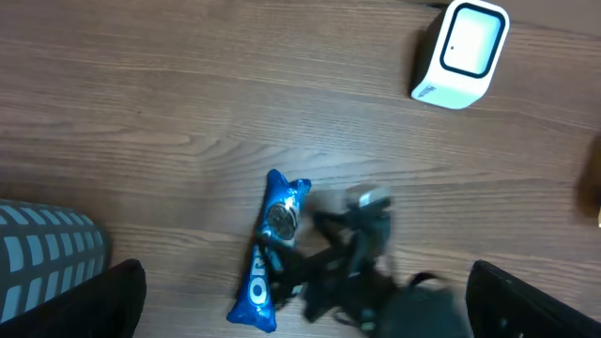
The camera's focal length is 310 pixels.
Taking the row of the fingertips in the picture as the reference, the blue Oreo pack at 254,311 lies below it.
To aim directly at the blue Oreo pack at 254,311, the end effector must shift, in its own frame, down.
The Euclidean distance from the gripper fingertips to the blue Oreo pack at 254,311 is 300 mm.
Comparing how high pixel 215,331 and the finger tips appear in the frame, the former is lower.
